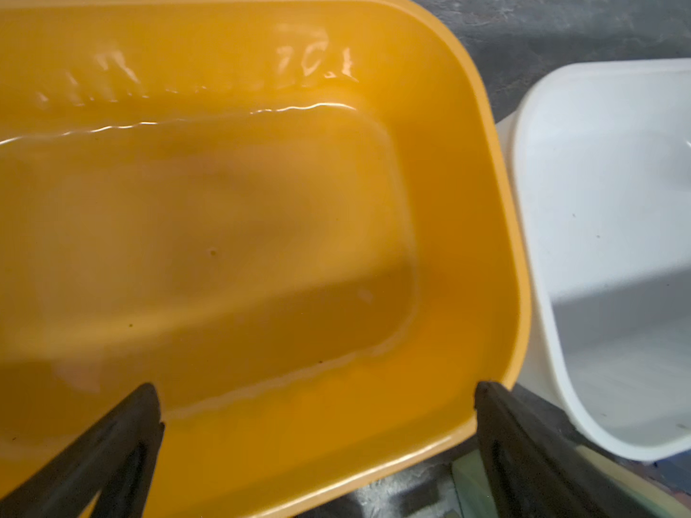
Q: Moving sideways, through which edge could the white storage box at (635, 147) leave the frame only after the longer trip: right or left?
A: Left
Q: If this image were displayed mirrored, would the white storage box at (635, 147) show up on the right or left half?
A: Left
